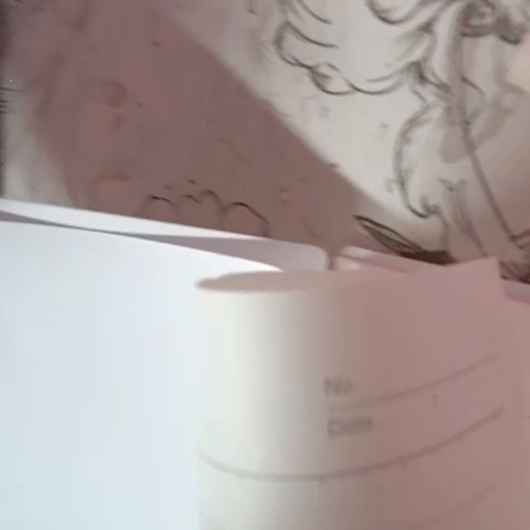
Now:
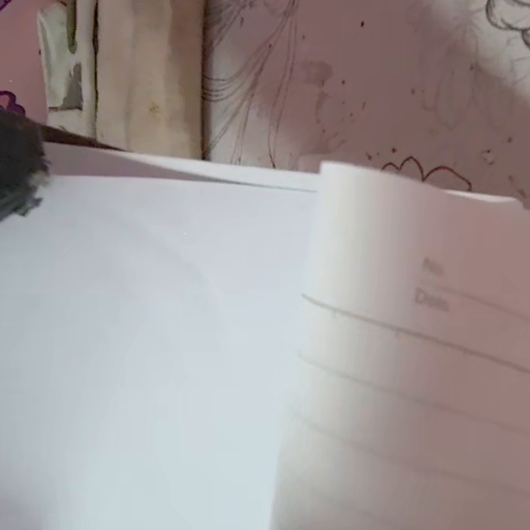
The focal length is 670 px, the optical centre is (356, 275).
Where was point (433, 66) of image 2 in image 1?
[227, 97]
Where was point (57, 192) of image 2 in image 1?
moved
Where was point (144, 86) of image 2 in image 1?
out of view
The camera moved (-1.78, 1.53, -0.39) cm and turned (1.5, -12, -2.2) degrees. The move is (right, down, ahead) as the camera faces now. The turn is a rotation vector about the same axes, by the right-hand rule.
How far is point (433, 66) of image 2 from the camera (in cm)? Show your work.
Match in image 1: (227, 97)
Lens distortion: small, but non-square pixels can throw off triangulation
Estimated depth ≈ 20.2 cm
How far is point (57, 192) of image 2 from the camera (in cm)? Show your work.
Match in image 1: it moved, so can't triangulate
Estimated depth ≈ 15.4 cm
